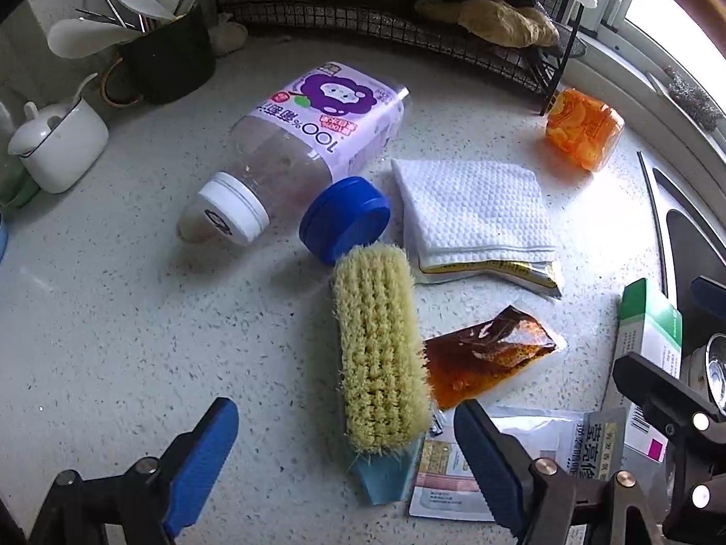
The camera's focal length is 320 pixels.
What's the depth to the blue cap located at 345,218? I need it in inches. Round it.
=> roughly 5 in
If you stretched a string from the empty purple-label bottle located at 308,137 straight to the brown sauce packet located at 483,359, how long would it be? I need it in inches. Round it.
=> roughly 5 in
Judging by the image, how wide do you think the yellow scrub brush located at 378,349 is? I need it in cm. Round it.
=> roughly 3 cm
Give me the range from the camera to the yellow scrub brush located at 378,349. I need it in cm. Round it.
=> roughly 12 cm
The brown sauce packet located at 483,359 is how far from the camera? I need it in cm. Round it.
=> roughly 14 cm
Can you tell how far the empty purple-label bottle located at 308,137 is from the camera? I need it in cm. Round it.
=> roughly 13 cm
